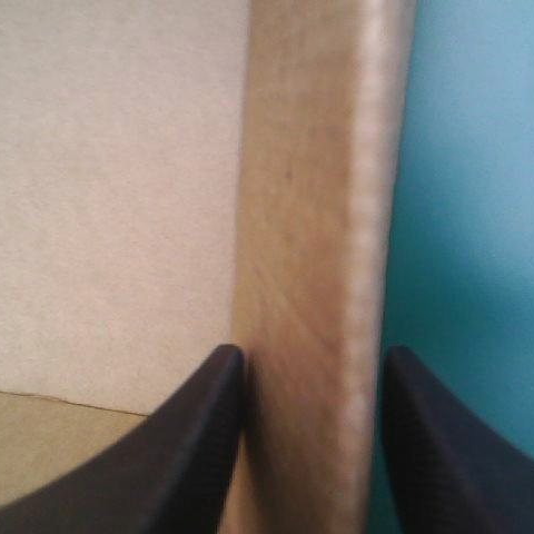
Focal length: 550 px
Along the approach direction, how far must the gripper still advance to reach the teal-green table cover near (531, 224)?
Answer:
5.2 centimetres
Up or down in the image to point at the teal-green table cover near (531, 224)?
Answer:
up
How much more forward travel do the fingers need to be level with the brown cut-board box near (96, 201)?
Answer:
7.9 centimetres
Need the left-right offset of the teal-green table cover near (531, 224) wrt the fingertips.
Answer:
right by 6.5 centimetres
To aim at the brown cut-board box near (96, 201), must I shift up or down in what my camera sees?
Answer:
up
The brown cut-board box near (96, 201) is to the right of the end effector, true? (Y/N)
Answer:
N
